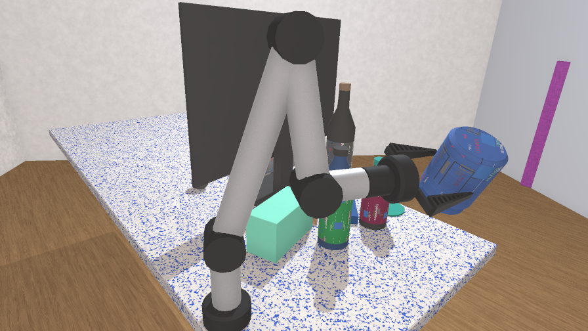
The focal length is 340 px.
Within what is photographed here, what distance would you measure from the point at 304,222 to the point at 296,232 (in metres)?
0.033

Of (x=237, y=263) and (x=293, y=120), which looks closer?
(x=293, y=120)

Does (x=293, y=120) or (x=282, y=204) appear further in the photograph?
(x=282, y=204)

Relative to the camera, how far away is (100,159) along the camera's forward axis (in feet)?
3.771

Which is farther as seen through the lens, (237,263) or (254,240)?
(254,240)

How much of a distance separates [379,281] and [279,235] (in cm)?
20.2

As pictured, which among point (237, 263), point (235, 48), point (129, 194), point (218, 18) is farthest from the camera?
point (129, 194)

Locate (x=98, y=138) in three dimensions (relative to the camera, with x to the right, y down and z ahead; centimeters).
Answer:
(-77.7, -10.8, 136.3)

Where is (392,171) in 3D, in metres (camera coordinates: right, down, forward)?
(0.135, 0.009, 0.472)

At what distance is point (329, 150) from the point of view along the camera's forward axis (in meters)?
0.932

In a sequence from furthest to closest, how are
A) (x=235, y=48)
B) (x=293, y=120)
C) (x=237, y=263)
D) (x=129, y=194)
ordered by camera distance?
1. (x=129, y=194)
2. (x=235, y=48)
3. (x=237, y=263)
4. (x=293, y=120)

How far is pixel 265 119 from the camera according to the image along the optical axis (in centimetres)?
41.2

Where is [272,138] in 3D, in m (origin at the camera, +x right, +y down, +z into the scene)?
(-0.027, -0.034, 0.426)

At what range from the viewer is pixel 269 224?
0.642 m

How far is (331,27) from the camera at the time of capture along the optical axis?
98.3 centimetres

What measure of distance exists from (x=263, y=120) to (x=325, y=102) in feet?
2.209

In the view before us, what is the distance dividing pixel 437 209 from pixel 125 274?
204.2cm

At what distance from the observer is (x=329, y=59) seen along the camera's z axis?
1016 mm

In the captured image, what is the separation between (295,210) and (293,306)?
192mm

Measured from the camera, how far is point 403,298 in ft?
1.931

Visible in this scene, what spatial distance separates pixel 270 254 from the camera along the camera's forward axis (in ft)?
2.177

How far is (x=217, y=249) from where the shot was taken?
0.450 meters

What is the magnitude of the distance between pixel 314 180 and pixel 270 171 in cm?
68.2
